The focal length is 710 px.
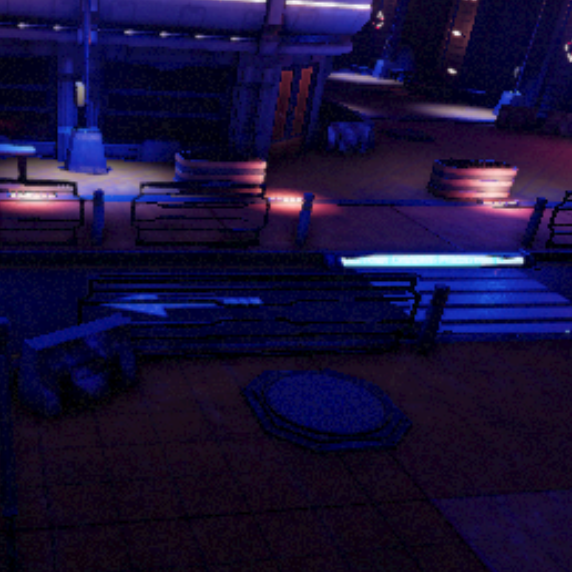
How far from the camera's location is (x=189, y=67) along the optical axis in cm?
2162

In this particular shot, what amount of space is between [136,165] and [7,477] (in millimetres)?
16970

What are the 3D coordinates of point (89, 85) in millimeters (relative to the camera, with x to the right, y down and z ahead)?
(-5481, -5290, 20302)

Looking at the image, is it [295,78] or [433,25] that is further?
[433,25]

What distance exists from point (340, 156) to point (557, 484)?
18144 mm

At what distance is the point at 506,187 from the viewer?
22.2 metres

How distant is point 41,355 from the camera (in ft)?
26.4

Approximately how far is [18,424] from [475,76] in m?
39.8

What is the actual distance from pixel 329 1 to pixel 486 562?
17.5 metres

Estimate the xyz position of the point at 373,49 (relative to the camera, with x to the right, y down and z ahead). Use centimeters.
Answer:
(496, -1457, 5287)

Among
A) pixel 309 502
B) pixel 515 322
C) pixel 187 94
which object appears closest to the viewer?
pixel 309 502

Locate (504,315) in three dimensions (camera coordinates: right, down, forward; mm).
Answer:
(3887, 725, 14343)

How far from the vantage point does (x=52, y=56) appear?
65.6ft

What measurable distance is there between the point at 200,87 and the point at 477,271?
32.7 ft

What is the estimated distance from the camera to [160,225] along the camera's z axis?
16196mm

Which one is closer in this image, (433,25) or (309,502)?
(309,502)

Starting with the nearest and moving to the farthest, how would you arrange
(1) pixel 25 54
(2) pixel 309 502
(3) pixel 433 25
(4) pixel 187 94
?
(2) pixel 309 502, (1) pixel 25 54, (4) pixel 187 94, (3) pixel 433 25

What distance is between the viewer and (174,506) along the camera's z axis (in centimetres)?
706

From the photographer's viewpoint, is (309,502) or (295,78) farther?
(295,78)

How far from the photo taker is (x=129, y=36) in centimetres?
1983

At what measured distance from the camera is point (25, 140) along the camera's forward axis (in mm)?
20379

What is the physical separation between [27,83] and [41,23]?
173 centimetres

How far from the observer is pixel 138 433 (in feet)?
27.1
